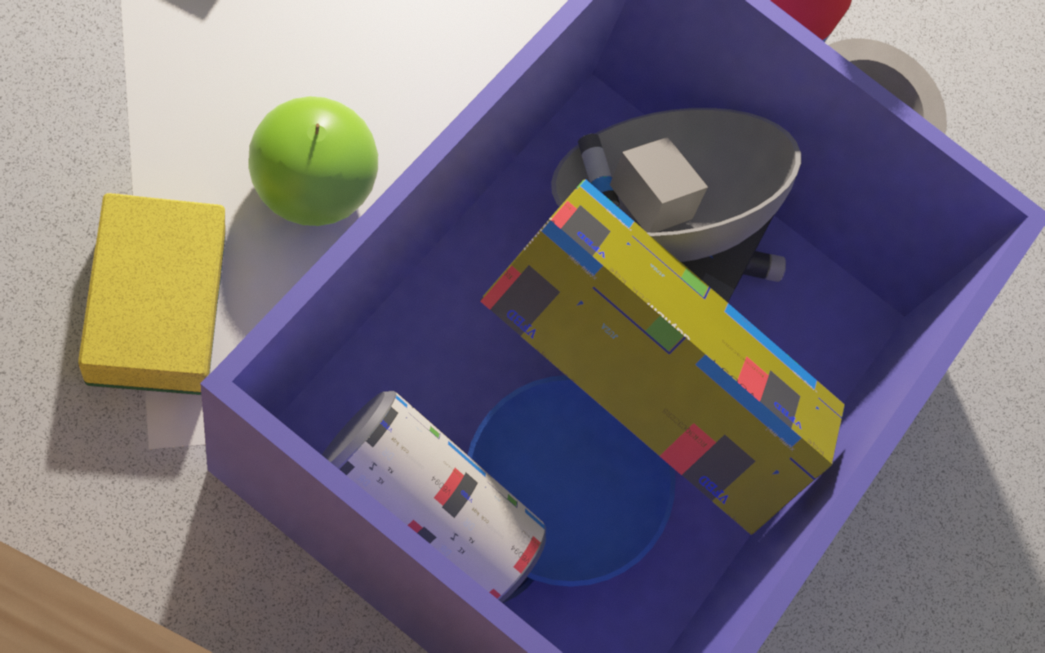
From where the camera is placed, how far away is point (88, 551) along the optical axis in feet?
2.708

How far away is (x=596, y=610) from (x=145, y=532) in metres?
0.277

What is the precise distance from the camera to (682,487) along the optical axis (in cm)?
90.5

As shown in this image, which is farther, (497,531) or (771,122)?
(771,122)

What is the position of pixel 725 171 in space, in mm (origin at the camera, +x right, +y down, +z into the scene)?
(132, -102, 917)

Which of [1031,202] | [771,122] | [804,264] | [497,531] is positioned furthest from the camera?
[804,264]

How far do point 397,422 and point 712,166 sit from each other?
30.1 cm

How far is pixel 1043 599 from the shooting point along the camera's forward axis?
929mm

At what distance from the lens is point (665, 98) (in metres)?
0.968

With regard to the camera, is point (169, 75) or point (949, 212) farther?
point (169, 75)

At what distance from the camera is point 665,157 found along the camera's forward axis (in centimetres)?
87.0

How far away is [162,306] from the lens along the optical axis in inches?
33.30

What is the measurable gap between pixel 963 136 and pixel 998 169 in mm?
35

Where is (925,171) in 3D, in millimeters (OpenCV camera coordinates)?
(245, -94, 855)

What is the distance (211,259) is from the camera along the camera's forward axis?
0.862 m

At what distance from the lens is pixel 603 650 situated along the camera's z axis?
0.859 m

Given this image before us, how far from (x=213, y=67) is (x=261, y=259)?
0.144 m
